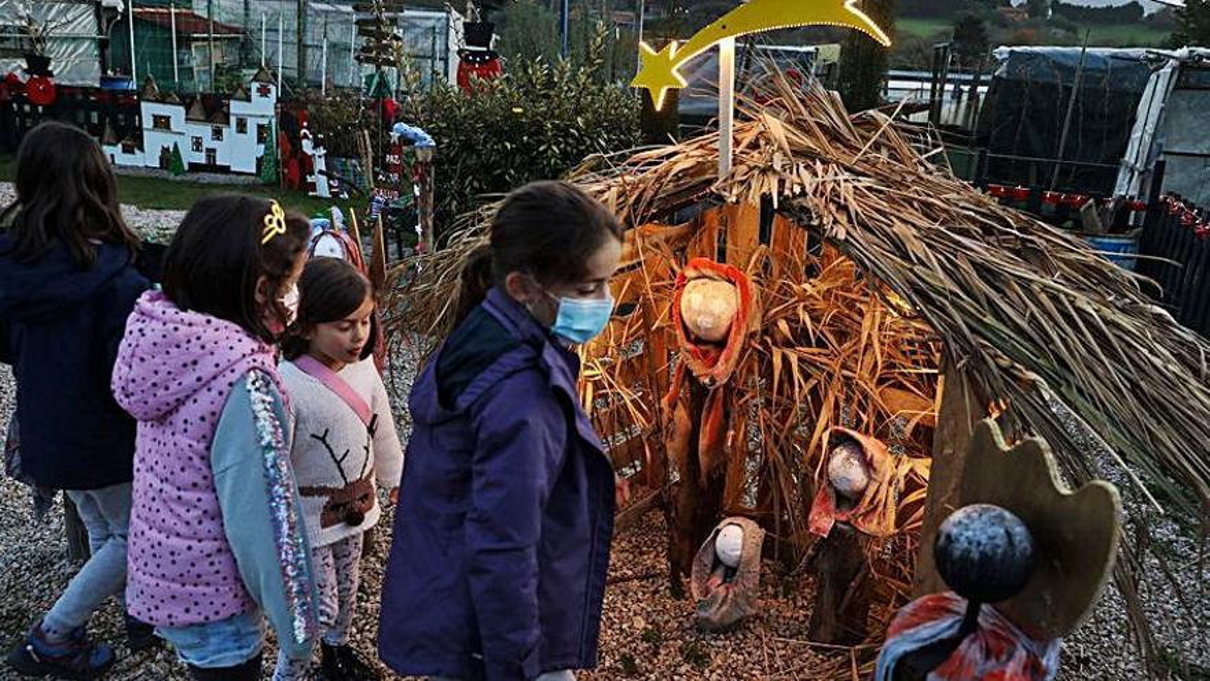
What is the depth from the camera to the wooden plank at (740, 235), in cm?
306.6
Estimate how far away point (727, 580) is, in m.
2.95
